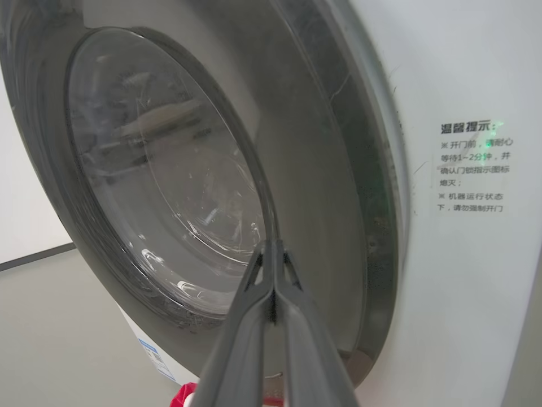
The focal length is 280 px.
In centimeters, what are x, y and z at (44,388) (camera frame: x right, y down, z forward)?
(-61.1, 49.6, 67.2)

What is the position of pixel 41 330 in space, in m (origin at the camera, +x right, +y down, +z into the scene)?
(-0.793, 0.438, 0.884)

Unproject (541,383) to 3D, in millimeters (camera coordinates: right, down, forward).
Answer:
(456, 302, 429)

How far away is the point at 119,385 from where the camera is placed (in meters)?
0.637

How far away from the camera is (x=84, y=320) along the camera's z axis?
2.969 feet

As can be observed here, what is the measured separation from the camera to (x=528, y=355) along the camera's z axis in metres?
0.478

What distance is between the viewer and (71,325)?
893mm

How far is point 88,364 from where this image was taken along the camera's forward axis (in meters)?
0.725

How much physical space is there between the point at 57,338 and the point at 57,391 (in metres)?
0.229

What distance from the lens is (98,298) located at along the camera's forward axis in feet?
3.333

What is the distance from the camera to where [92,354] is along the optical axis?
2.489 ft

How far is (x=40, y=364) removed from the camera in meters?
0.745

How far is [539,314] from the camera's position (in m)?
0.547
